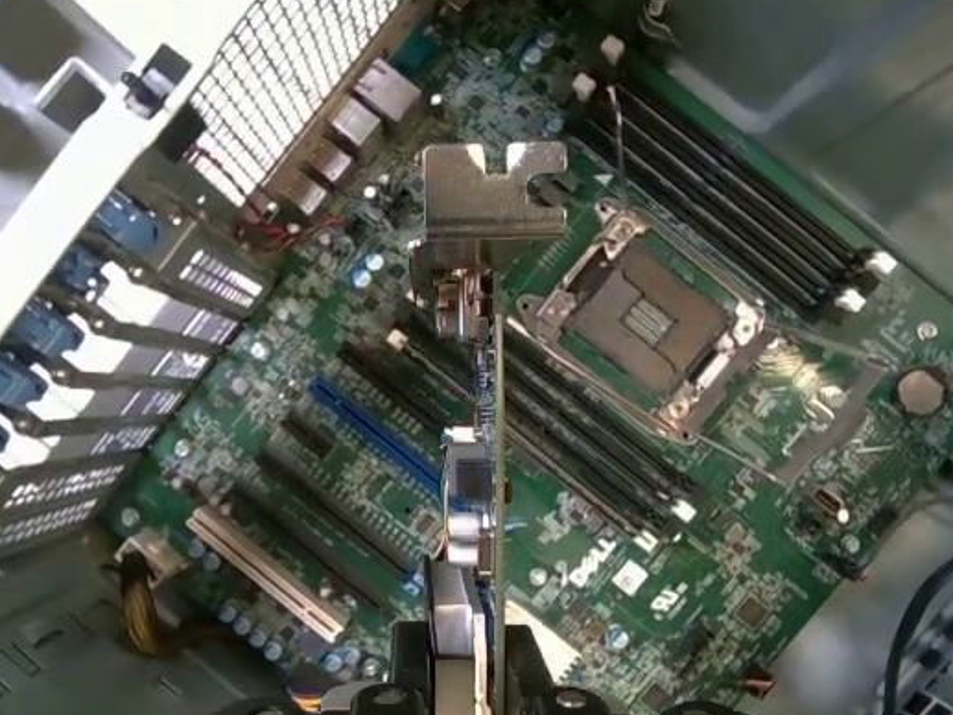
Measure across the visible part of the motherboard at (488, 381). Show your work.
Real size ≈ 29.1 cm
Edges: (288, 245), (819, 606)
Size in pixels = √((819 - 288)² + (606 - 245)²) = 642 px
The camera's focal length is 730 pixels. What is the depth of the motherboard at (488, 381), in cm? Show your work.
Depth = focal length × real size / size in pixels = 730 × 29.1 / 642 = 33.1 cm
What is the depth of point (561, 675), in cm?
32.5
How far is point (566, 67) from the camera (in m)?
0.323
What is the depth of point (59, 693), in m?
0.240
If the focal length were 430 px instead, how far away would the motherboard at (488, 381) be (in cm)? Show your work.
Depth = focal length × real size / size in pixels = 430 × 29.1 / 642 = 19.5 cm
